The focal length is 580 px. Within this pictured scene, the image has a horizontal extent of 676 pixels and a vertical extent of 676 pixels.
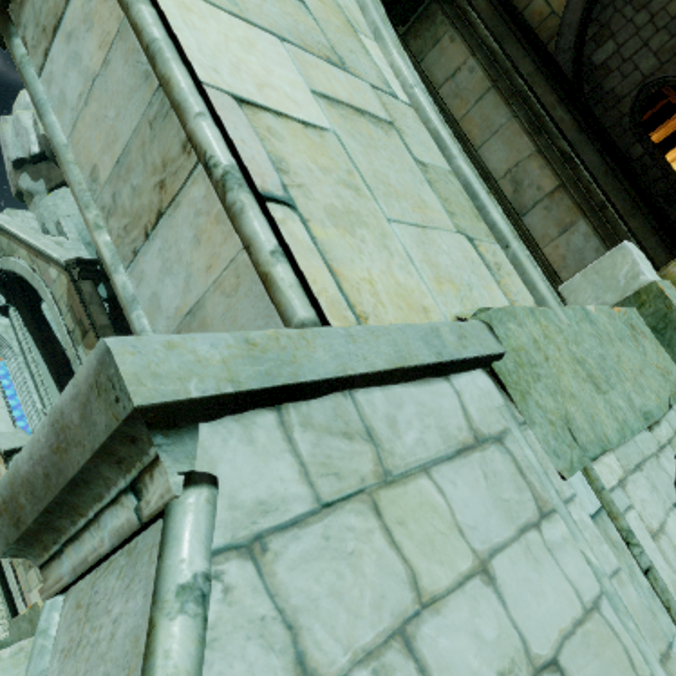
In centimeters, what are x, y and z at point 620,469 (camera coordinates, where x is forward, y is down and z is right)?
(267, 61, 127)

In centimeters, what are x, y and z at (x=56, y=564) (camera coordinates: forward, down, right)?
(138, 59, -73)

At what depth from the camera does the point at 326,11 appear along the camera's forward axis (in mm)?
3500

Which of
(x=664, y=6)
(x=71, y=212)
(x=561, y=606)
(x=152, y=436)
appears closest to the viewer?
(x=152, y=436)

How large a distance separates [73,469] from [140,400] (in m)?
0.30

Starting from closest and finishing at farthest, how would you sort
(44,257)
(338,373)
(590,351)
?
(338,373) < (590,351) < (44,257)

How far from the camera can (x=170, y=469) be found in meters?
1.07

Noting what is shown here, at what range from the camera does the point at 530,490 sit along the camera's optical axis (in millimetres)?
1963

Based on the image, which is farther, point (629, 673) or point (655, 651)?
point (655, 651)

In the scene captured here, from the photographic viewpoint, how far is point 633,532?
2.28 meters

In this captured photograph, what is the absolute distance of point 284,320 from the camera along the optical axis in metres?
1.71

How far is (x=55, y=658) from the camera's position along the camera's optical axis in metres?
1.28

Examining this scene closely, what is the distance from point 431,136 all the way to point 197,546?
309 cm

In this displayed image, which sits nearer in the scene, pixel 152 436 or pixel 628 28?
pixel 152 436

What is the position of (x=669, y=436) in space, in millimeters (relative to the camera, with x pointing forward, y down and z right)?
(3496, 600, 1930)

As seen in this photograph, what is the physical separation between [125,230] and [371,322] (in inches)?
41.4

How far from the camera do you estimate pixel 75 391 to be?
44.8 inches

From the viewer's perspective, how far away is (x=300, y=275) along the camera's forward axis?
3243 millimetres

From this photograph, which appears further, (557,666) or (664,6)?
(664,6)

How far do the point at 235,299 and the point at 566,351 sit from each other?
5.88 ft

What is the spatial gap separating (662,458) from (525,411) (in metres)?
1.46

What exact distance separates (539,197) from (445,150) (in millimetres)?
3534

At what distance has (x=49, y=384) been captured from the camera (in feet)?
72.1
